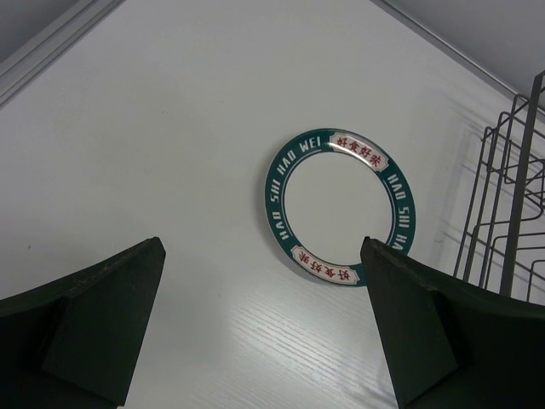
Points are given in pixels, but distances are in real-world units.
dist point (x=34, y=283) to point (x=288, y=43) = 38.4 centimetres
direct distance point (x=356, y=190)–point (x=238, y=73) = 19.6 centimetres
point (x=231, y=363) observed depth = 29.9 centimetres
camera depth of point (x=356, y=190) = 38.7 centimetres
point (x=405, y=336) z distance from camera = 10.4 centimetres
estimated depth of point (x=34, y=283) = 27.6 centimetres
